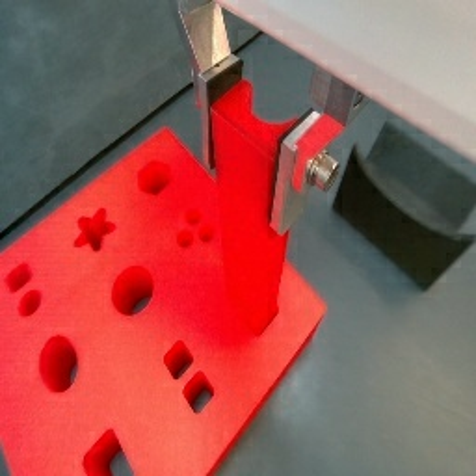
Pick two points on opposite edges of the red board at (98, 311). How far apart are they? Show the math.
Real span: about 22.8 cm
Edge pixels: (28, 232), (224, 451)
Span in the image = sqrt((224 - 28)^2 + (451 - 232)^2) = 294 px
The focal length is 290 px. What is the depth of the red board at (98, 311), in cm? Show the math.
Depth = focal length * real span / span in the image = 290 * 22.8 / 294 = 22.5 cm
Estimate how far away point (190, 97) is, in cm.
42.8
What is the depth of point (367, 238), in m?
0.321
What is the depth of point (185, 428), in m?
0.202
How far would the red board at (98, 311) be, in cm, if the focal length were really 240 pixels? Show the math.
Depth = focal length * real span / span in the image = 240 * 22.8 / 294 = 18.6 cm
